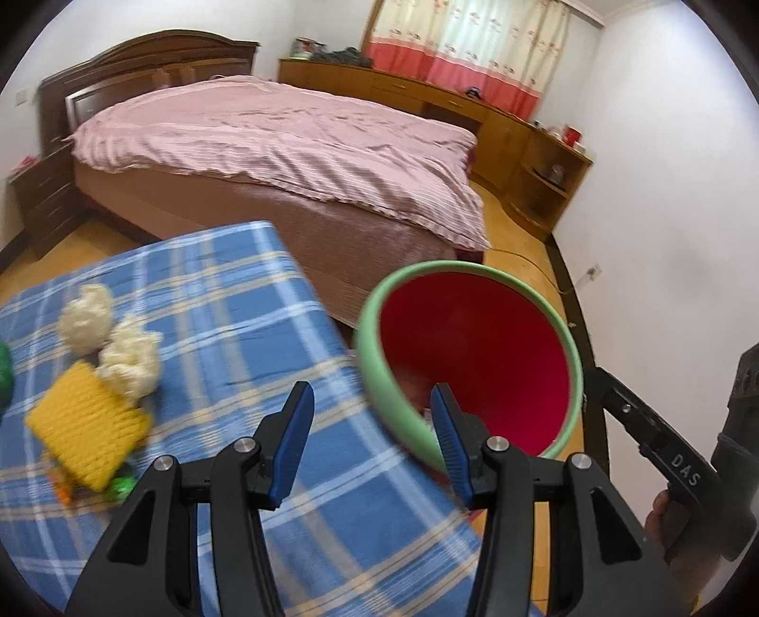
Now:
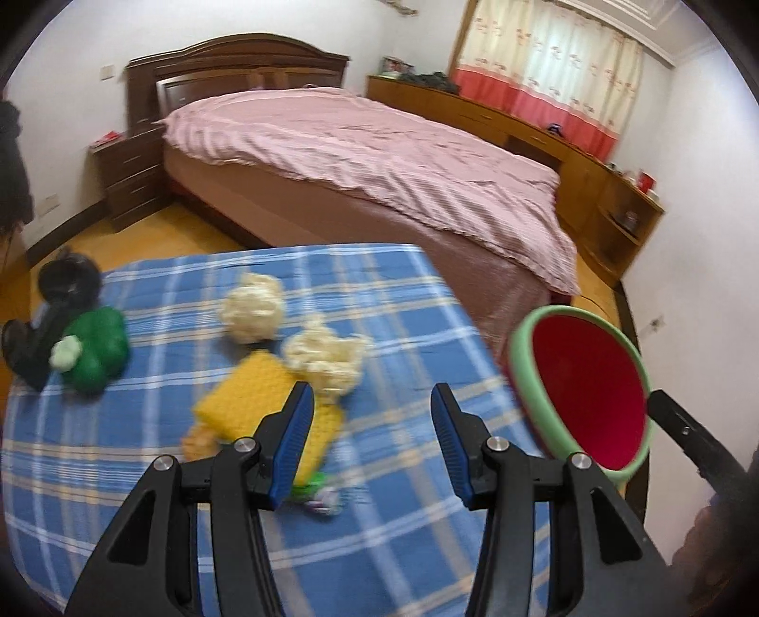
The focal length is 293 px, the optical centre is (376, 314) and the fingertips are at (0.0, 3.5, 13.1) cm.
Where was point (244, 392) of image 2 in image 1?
[58, 402]
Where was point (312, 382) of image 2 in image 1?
[114, 386]
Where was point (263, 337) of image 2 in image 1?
[94, 346]
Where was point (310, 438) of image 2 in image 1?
[109, 443]
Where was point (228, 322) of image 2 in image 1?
[64, 338]
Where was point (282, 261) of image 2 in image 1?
[126, 265]
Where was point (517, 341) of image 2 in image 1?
[367, 310]
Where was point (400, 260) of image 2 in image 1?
[242, 240]
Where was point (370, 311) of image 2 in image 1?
[195, 302]
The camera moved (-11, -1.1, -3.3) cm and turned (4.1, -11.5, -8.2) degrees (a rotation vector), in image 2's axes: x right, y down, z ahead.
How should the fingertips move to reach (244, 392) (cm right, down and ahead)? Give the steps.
In image 1: (58, 402)
Lens distortion: too large to triangulate
Estimated depth ≈ 16.3 cm
Right of the camera ≈ -8.1 cm
Down from the camera ≈ 4.8 cm
Offset = (right, down, depth) − fingertips = (-8.1, 4.8, 16.3) − (0.0, 3.5, 13.1) = (-8.1, 1.3, 3.2) cm
Between the fingers? no
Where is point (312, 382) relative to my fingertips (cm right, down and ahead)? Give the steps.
In image 1: (114, 386)
Lens distortion: too large to triangulate
Estimated depth ≈ 19.6 cm
Right of the camera ≈ -4.4 cm
Down from the camera ≈ 4.7 cm
Offset = (right, down, depth) − fingertips = (-4.4, 4.7, 19.6) − (0.0, 3.5, 13.1) = (-4.4, 1.2, 6.5) cm
Between the fingers? no
